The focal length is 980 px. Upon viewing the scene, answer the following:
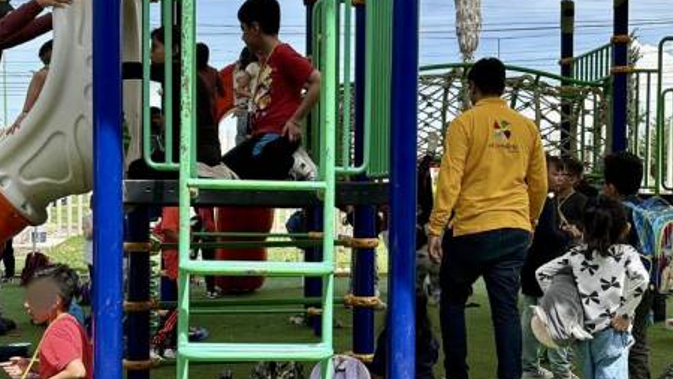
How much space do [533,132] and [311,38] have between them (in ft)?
9.02

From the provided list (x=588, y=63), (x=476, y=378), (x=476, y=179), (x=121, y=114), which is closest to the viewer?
(x=121, y=114)

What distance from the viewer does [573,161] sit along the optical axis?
7.50m

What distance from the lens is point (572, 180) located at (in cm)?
745

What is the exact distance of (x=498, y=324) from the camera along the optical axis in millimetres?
5983

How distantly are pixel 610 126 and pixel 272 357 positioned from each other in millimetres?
6454

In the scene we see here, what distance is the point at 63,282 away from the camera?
16.2 feet

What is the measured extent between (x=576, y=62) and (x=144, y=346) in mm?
7085

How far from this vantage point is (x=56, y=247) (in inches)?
788

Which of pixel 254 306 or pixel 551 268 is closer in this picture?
pixel 551 268

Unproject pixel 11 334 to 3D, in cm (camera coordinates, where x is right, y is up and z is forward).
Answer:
(-300, -134, 906)

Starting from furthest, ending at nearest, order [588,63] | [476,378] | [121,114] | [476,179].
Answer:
[588,63] > [476,378] > [476,179] > [121,114]

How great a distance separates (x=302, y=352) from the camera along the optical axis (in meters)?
4.31

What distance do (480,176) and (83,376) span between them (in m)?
2.60

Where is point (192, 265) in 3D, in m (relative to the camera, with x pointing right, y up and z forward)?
(-0.65, -0.34, 4.42)

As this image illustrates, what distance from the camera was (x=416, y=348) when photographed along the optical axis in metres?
5.13

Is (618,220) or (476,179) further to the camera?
(476,179)

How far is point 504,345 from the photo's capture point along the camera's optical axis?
5.97 metres

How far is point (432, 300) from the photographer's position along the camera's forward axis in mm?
11518

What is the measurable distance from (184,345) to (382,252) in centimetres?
1390

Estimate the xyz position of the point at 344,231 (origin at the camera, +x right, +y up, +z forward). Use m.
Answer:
(0.16, -0.81, 18.95)

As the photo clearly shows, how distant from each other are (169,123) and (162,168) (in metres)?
0.23
